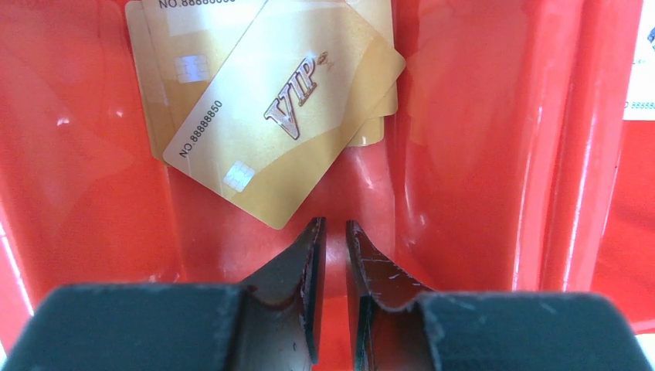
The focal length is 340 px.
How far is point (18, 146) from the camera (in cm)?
6.8
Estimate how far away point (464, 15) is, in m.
0.090
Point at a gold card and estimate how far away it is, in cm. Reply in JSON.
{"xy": [312, 67], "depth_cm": 12.0}
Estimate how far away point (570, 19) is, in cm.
6.7
